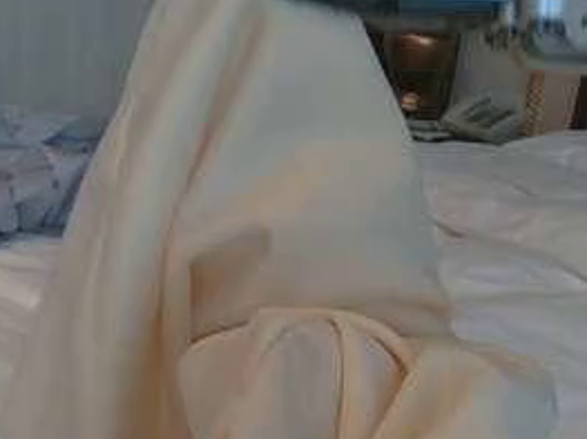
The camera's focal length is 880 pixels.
At what distance from the camera does the spot at column 465, row 264 appear (metres)?
=> 1.07
Estimate, in the real 3D scene, the distance from the spot at column 465, row 264 to the spot at column 469, row 54. I need it in metres.
=> 1.92
Compute the depth of the spot at column 77, row 67 in camera coordinates. I need it in metres.
=> 3.50
The spot at column 545, row 281 to the spot at column 54, row 61, how far (metres)?
=> 2.77
